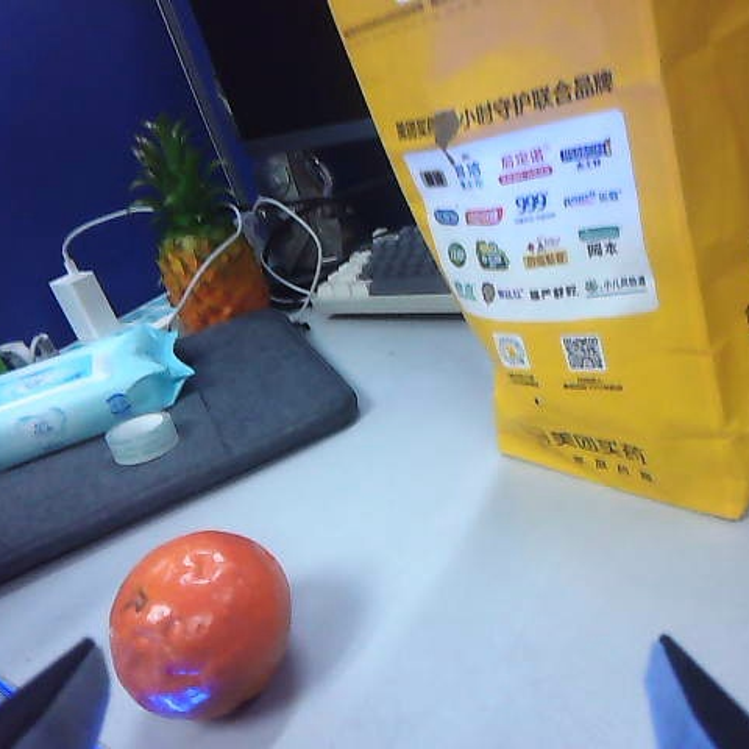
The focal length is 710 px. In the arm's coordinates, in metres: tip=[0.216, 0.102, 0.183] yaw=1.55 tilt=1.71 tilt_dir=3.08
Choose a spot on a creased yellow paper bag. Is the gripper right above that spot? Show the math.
Creased yellow paper bag: pixel (623, 234)
Where the gripper would land: below the picture
Gap right in the picture ~ 0.078 m
Gap up in the picture ~ 0.221 m
Picture right, in the arm's axes = (cos(yaw), sin(yaw)) = (cos(1.55), sin(1.55)) = (0.021, 1.000)
Picture up, in the arm's axes = (-sin(yaw), cos(yaw)) = (-1.000, 0.021)
Move = gap right * picture right + gap up * picture up = 0.078 * (0.021, 1.000) + 0.221 * (-1.000, 0.021) = (-0.219, 0.083) m
Goal = tip + move = (0.216, 0.102) + (-0.219, 0.083) = (-0.003, 0.185) m
Distance to move = sqrt((-0.219)**2 + 0.083**2) = 0.234 m
Lined up (within 0.02 m)? 0.234 >= 0.02, so no
